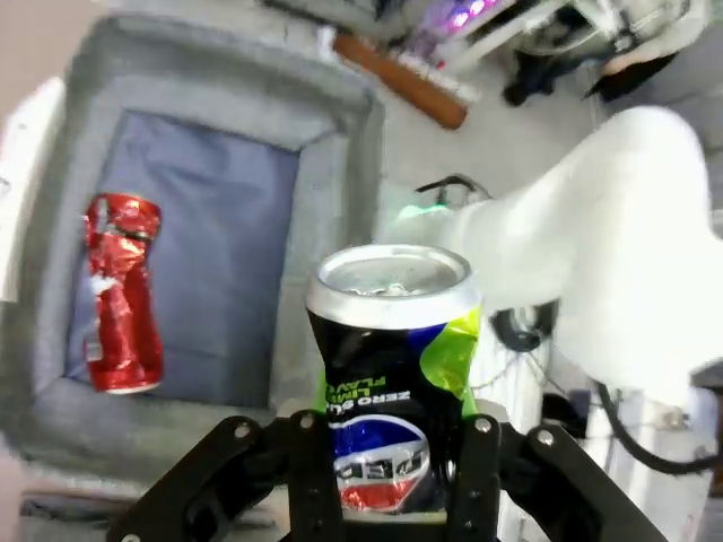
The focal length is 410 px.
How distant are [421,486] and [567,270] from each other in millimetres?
187

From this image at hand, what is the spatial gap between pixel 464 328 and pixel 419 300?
0.015 meters

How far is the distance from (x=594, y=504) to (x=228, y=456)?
8.8 centimetres

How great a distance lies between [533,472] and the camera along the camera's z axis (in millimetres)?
91

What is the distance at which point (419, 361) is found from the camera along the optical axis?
0.330ft

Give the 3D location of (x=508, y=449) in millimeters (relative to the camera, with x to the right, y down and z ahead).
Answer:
(41, 45, 98)

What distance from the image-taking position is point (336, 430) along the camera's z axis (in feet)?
0.345

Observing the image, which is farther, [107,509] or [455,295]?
[107,509]

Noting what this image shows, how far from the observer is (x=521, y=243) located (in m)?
0.259

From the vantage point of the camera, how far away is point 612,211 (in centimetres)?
20.4

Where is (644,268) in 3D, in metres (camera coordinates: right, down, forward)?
(0.169, -0.007, 0.197)

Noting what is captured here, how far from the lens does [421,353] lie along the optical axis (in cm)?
10.0

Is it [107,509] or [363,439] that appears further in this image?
[107,509]

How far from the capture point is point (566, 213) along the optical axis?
9.14 inches

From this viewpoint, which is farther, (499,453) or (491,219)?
(491,219)

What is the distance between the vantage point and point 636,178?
194mm

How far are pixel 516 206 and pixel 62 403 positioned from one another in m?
0.354

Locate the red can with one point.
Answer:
[122, 297]
